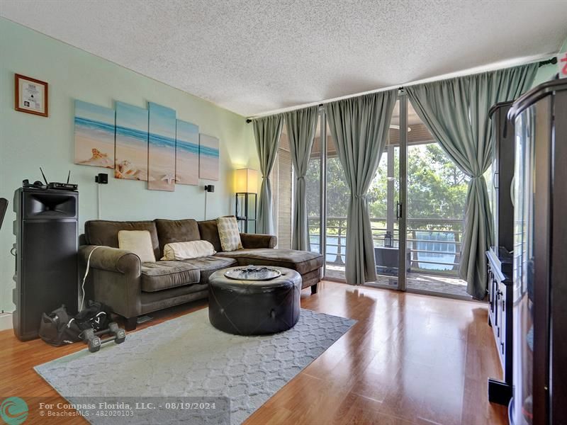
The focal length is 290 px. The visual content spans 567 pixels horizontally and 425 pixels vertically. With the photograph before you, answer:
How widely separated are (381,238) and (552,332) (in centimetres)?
307

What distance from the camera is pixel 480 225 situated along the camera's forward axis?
10.7ft

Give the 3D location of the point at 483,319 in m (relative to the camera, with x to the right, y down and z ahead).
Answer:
(1.97, 1.05, 2.81)

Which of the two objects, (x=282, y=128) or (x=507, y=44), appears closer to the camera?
(x=507, y=44)

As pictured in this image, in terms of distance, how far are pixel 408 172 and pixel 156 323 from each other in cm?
346

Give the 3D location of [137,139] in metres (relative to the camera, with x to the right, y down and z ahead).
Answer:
(-1.75, -0.88, 3.42)

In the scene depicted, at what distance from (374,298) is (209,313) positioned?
2009 mm

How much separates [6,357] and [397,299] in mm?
3614

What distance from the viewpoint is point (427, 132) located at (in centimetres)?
373

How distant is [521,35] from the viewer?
2631 mm

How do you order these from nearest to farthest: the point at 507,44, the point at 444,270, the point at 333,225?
the point at 507,44
the point at 444,270
the point at 333,225

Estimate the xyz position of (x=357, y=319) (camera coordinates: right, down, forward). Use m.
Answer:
(0.71, 1.04, 2.75)

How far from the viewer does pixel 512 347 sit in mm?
1492

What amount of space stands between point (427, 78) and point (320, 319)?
3.16m

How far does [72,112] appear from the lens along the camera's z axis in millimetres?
2891

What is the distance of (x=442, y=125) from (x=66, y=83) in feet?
13.8

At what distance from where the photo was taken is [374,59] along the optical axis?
307cm

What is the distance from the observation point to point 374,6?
2258 mm

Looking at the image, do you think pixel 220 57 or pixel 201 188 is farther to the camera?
pixel 201 188

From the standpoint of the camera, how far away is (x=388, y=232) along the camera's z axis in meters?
3.96

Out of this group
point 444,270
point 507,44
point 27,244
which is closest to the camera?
point 27,244

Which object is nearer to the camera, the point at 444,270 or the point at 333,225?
the point at 444,270

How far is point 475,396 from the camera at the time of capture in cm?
161
